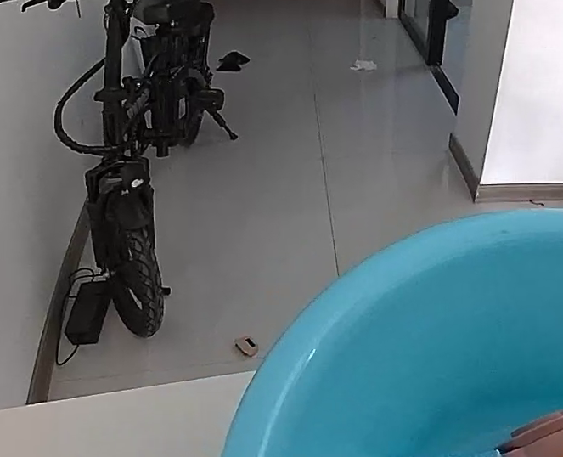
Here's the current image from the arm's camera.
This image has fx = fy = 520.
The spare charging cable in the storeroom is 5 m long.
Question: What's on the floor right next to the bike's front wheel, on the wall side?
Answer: A black box with a cable is on the floor next to the front wheel.

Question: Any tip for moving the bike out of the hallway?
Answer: Hold it upright and check for attached cables first.

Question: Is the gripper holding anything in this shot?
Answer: No gripper can be clearly made out in view, so I can't see it holding anything.

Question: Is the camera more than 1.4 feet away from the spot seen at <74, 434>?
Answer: no

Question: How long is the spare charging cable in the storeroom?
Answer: 5 m

